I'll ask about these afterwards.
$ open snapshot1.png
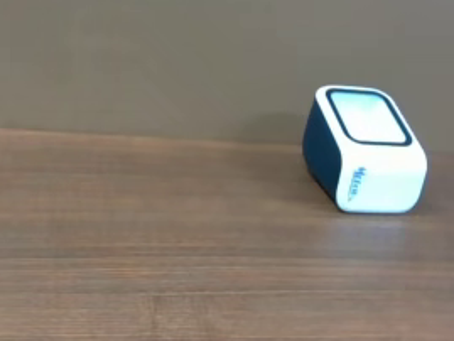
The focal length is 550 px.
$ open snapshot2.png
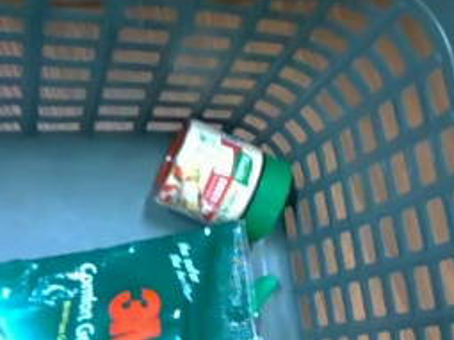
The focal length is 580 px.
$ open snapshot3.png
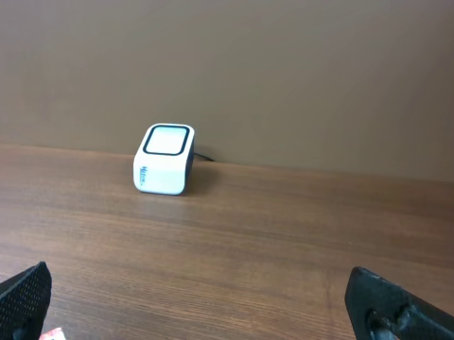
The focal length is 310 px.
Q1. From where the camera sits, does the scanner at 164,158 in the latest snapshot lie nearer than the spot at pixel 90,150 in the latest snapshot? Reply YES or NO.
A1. YES

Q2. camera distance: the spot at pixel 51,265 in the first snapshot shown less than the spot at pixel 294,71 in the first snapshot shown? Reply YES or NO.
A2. YES

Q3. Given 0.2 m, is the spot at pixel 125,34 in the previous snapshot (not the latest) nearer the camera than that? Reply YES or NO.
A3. NO

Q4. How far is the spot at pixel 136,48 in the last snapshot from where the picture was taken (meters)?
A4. 0.568

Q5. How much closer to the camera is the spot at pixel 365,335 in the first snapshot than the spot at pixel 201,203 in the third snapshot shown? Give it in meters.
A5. 0.097

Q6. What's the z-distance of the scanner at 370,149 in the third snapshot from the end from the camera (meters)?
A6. 0.539

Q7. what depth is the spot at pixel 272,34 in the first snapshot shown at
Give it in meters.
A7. 0.615

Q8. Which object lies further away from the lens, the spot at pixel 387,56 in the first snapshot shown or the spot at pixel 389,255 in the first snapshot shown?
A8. spot at pixel 387,56 in the first snapshot shown

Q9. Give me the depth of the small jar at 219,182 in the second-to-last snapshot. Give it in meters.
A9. 0.401

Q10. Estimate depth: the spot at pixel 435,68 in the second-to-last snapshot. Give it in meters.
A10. 0.300

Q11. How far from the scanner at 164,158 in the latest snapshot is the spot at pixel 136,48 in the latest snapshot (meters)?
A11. 0.236

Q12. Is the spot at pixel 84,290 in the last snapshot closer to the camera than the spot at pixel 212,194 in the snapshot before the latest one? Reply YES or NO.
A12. YES

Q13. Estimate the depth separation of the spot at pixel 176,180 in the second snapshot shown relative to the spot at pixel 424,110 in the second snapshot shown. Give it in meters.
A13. 0.088

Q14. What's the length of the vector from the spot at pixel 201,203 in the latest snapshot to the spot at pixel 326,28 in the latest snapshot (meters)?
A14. 0.353

